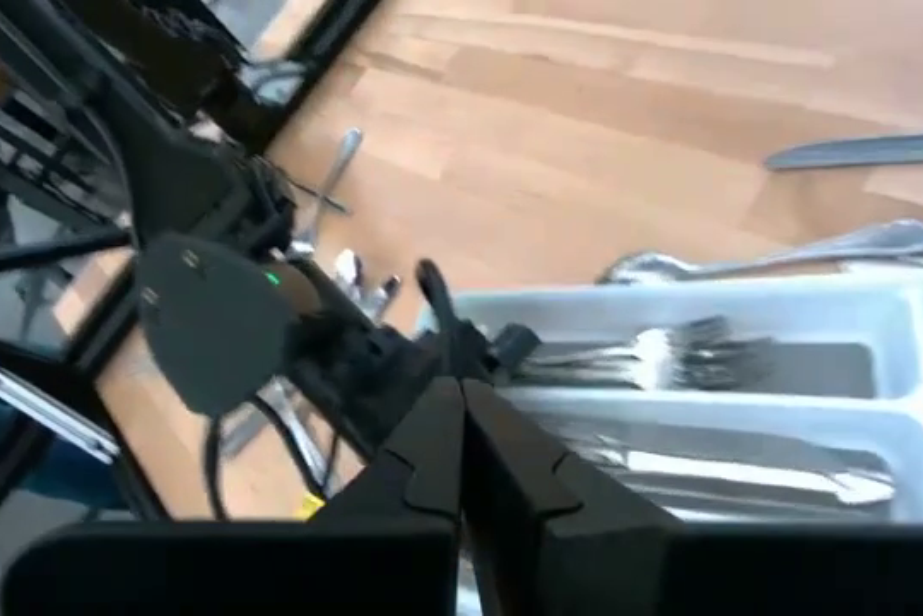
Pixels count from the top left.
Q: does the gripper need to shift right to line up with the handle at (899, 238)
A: yes
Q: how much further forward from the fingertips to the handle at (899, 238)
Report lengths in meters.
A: 0.203 m
